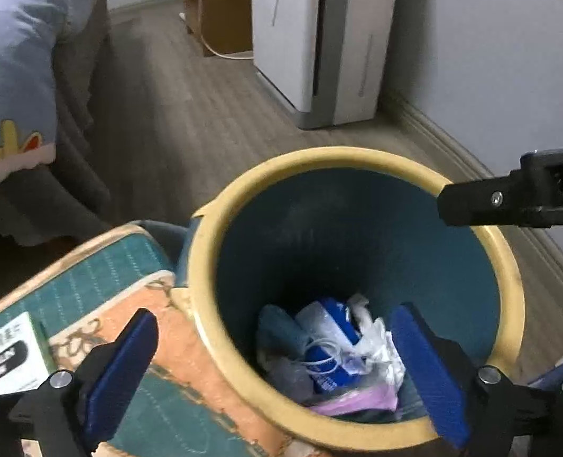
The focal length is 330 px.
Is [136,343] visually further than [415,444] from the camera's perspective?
No

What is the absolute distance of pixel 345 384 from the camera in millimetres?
343

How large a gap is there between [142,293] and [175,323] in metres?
0.037

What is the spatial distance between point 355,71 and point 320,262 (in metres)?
0.551

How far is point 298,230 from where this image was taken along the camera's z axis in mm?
338

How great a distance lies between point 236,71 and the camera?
3.462ft

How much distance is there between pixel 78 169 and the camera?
1.378ft

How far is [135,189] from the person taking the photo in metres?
0.644

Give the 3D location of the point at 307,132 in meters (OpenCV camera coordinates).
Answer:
(0.067, -0.242, 0.794)

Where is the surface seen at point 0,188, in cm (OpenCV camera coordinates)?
(-37.2, -5.1, 30.9)

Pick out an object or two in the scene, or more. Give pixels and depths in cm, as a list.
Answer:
- teal-and-orange patterned cushion (192, 450): 16.1 cm

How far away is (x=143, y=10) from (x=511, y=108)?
8.706ft

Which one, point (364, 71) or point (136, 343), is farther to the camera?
point (364, 71)

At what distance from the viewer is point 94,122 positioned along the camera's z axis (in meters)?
0.832

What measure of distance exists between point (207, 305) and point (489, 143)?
667mm

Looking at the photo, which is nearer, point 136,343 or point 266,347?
point 136,343

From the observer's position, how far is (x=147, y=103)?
89.6 centimetres

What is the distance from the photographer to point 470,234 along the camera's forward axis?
0.263 meters
